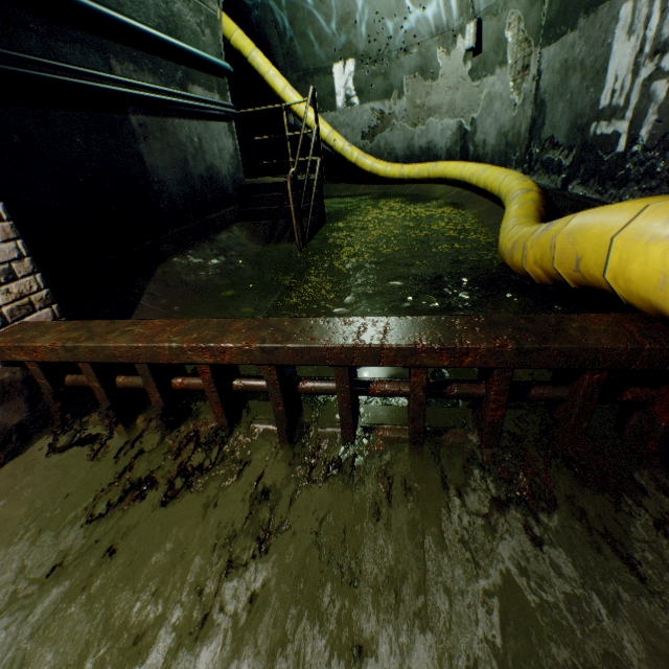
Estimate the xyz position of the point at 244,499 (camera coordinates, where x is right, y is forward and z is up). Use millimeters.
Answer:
(-423, 1565, -770)

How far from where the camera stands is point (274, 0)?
7.60m

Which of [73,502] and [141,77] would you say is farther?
[141,77]

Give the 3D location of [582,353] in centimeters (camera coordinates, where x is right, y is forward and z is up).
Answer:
(83, 112, -7)

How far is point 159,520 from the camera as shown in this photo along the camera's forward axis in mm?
1514

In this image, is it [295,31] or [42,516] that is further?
[295,31]

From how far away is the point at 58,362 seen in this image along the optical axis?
5.09 ft

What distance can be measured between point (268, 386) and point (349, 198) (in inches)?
344

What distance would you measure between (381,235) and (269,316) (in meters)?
3.35

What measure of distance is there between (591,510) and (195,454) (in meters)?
1.81

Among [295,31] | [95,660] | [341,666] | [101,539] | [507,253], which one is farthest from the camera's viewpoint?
[295,31]

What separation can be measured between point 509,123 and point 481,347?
6.22 metres

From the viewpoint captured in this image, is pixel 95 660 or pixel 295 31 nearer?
pixel 95 660

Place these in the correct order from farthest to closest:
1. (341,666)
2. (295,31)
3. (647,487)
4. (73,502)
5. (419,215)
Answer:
(295,31) → (419,215) → (73,502) → (647,487) → (341,666)

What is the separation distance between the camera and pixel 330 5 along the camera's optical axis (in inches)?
298

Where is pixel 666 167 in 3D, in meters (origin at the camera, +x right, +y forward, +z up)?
(2.41, 2.43, 1.21)

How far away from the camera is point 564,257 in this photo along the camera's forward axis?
5.37 ft

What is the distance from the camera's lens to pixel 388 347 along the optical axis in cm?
123

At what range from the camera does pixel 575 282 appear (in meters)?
1.68

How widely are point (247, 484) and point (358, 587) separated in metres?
0.69

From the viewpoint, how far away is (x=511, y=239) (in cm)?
264

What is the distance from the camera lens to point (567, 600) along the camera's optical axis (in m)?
1.02

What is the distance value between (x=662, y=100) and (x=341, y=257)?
3388 mm
